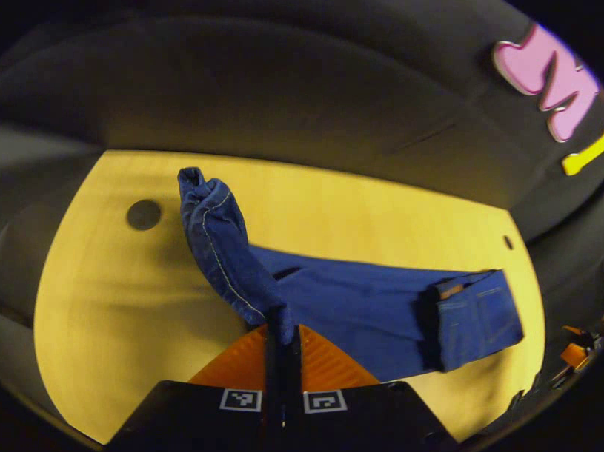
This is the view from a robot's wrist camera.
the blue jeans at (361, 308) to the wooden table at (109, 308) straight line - 31 cm.
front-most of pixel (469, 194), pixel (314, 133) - Pixel (314, 133).
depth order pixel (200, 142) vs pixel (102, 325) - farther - Pixel (200, 142).
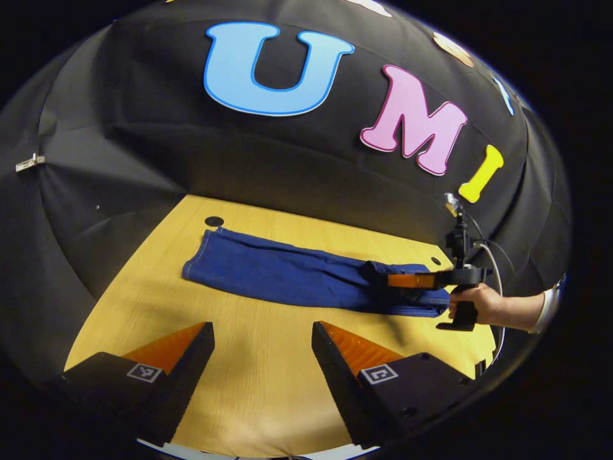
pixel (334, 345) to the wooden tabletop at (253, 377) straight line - 21 cm.
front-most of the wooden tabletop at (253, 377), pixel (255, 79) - The wooden tabletop at (253, 377).
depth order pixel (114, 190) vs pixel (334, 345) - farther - Pixel (114, 190).
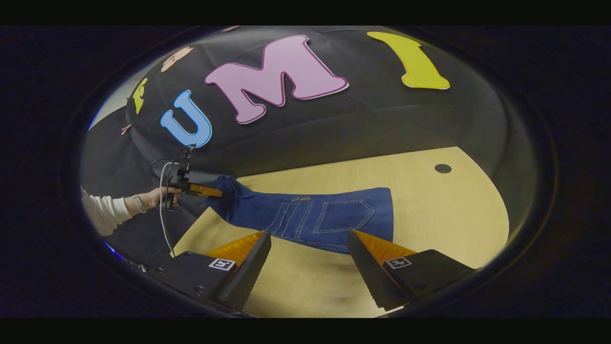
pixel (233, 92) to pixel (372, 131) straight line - 45 cm.
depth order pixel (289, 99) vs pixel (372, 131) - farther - Pixel (372, 131).
